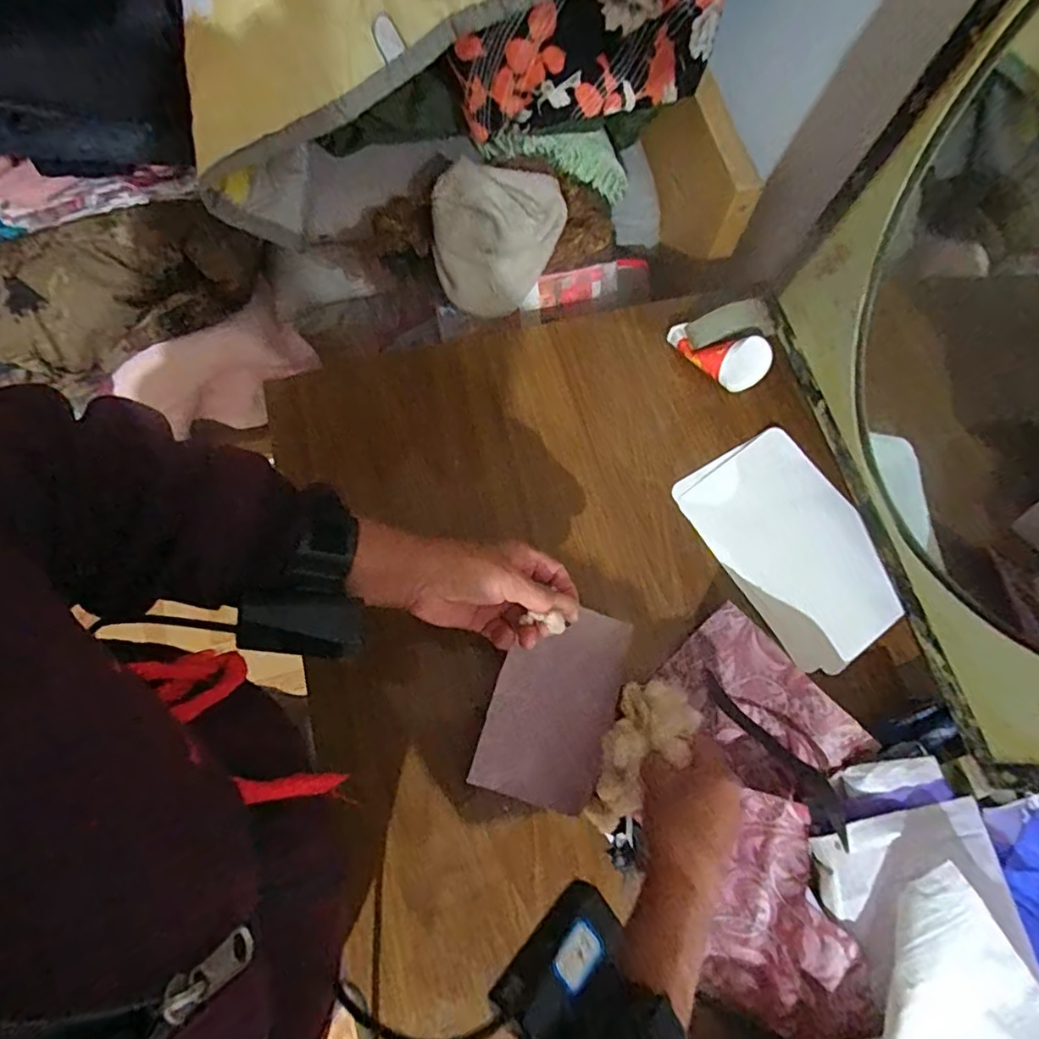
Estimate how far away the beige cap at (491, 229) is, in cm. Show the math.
Endpoints: (492, 165), (492, 319)
Real span ≈ 15.3 cm
Span in pixels = 319 - 165 = 154 px
Focal length ≈ 590 px
Depth = focal length · real span / span in pixels = 590 · 15.3 / 154 = 58.6 cm
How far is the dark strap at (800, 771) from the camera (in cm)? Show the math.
Endpoints: (707, 670), (847, 844)
Real span ≈ 16.6 cm
Span in pixels = √((847 - 707)² + (844 - 670)²) = 223 px
Depth = focal length · real span / span in pixels = 590 · 16.6 / 223 = 43.9 cm
